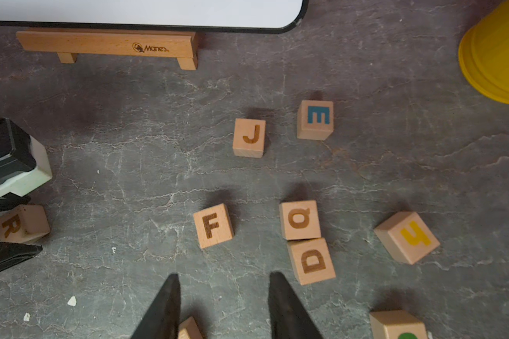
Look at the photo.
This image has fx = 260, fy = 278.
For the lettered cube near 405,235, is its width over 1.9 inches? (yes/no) no
